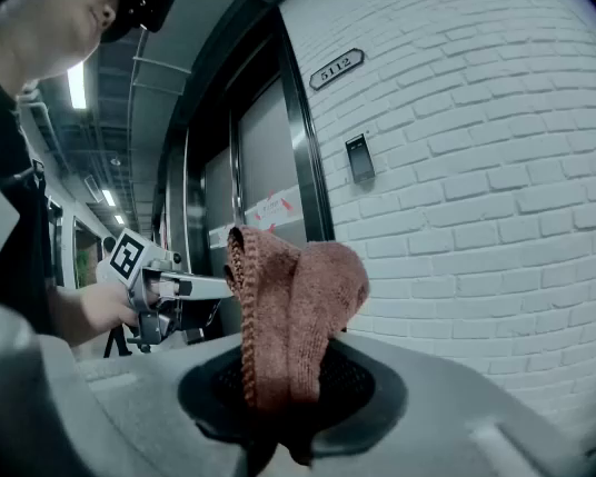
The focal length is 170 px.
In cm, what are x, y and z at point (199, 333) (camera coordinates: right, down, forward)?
(-139.1, 134.0, 198.2)

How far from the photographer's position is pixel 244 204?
1.384 metres

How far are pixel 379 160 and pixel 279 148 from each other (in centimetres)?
77.1

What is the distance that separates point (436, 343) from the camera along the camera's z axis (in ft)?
1.184

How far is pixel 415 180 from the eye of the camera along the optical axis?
0.408 meters

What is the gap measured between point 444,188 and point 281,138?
0.982m

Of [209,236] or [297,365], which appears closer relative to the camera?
[297,365]

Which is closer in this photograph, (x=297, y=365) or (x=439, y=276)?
(x=297, y=365)

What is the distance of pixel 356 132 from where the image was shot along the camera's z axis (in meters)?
0.511

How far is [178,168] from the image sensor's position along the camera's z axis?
2.180 meters

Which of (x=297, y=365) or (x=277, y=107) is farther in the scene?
(x=277, y=107)

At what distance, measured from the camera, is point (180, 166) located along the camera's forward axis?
219.4 cm

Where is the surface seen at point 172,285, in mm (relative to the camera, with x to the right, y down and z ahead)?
(-165, 62, 187)

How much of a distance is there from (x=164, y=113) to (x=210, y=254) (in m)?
2.118

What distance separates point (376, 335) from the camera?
1.598 feet

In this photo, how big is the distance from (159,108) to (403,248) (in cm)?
298.4

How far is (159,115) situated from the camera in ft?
5.321
